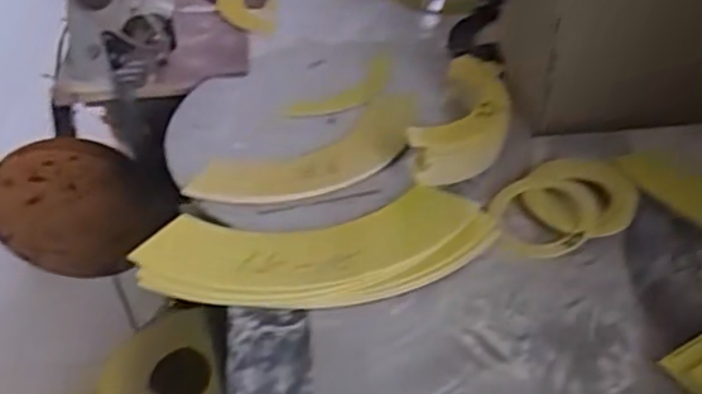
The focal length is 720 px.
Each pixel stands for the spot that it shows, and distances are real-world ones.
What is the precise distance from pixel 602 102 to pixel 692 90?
115mm

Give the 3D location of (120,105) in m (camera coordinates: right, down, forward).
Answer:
(-0.321, -0.127, 1.002)

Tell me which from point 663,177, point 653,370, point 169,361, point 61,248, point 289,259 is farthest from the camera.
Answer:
point 61,248

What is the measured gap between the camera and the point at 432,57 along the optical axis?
111.6 centimetres

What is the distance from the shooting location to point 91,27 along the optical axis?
966 millimetres

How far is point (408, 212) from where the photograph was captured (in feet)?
2.43

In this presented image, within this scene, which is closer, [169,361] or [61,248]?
[169,361]

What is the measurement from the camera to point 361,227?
0.73 metres

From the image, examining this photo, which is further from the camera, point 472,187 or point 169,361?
point 169,361

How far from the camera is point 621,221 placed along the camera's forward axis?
2.423 ft

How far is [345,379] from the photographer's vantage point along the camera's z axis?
60.9 cm

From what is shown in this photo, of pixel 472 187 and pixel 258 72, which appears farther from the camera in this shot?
pixel 258 72

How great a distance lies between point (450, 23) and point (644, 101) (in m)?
0.42

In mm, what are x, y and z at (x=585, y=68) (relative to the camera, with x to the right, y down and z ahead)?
(275, -151, 846)

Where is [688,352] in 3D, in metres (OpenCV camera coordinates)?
(0.287, 0.133, 0.612)

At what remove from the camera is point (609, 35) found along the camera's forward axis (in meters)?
0.83

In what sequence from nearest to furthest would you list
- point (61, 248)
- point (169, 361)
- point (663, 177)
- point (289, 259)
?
1. point (289, 259)
2. point (663, 177)
3. point (169, 361)
4. point (61, 248)

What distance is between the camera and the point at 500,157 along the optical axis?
0.82 metres

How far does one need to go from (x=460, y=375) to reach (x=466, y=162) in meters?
0.27

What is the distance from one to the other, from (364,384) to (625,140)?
20.12 inches

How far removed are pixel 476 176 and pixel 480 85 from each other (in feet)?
0.77

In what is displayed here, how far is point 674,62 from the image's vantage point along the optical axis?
0.84 m
